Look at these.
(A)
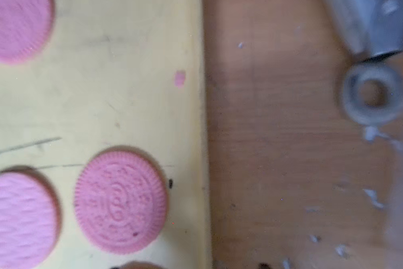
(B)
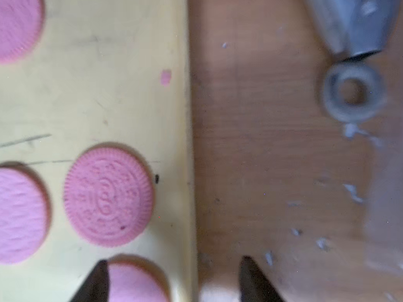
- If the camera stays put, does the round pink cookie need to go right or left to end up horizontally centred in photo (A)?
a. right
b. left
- a. right
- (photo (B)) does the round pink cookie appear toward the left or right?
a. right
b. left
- b. left
